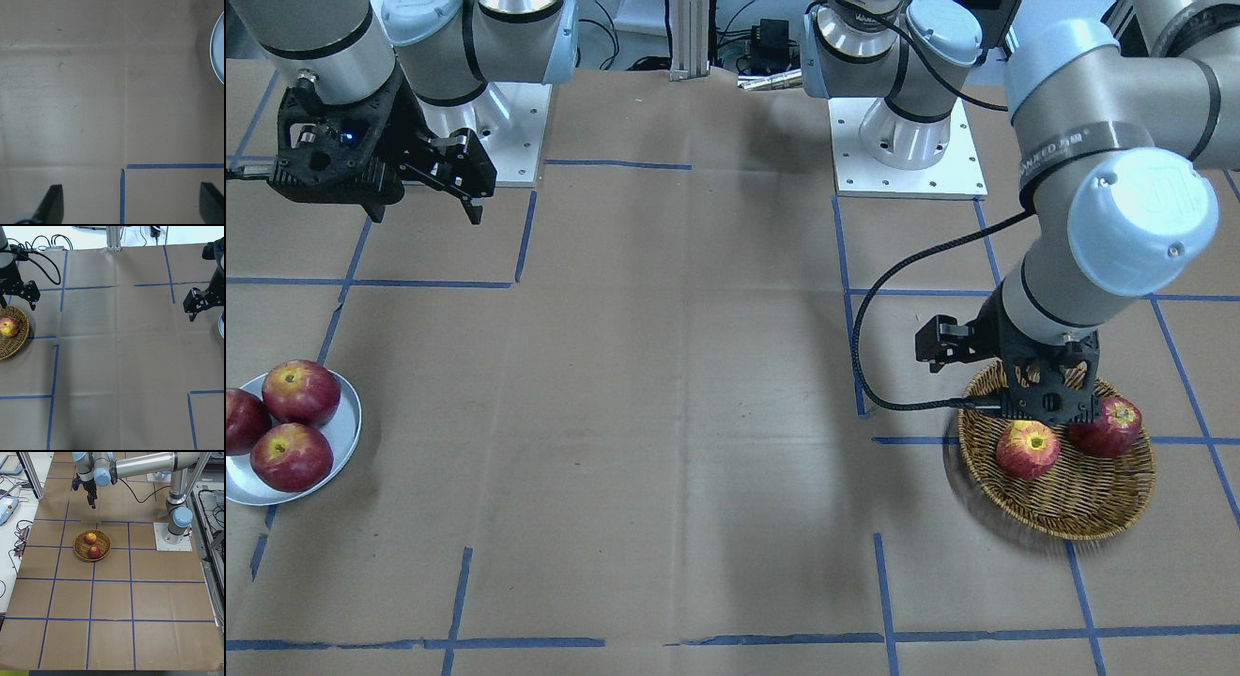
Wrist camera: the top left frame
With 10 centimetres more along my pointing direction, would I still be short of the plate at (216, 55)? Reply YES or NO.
YES
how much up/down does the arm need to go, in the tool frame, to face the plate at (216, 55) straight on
up 12.4 centimetres
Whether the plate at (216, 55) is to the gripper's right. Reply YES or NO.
YES
